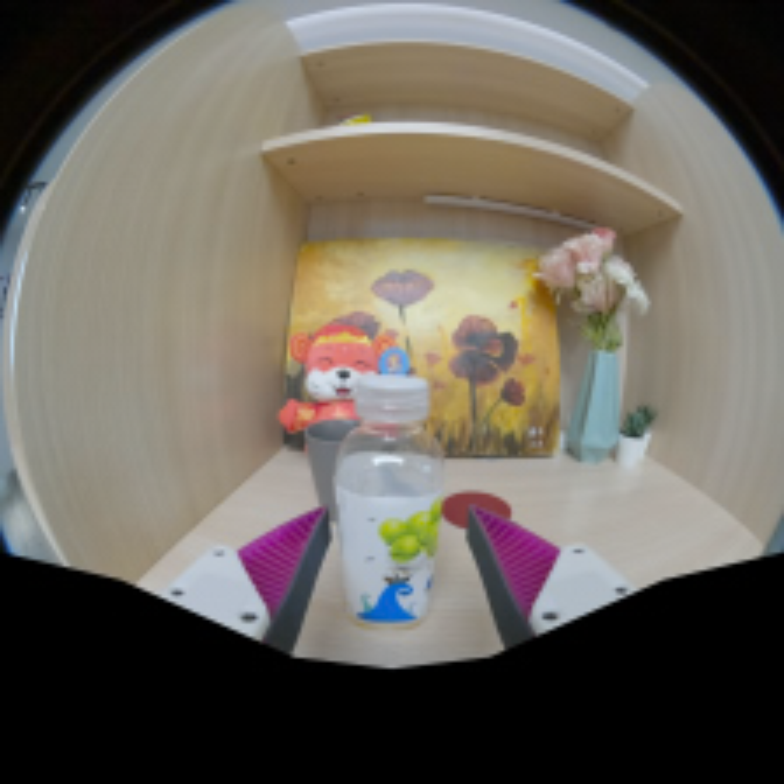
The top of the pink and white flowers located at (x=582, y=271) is 39.0 centimeters above the work surface.
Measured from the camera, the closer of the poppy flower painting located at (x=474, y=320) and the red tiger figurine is the red tiger figurine.
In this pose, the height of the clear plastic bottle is 18.0 centimeters.
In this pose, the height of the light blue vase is 19.0 centimeters.
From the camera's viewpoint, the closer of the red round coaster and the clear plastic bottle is the clear plastic bottle.
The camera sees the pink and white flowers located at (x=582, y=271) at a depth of 36.7 centimeters.
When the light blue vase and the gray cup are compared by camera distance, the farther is the light blue vase.
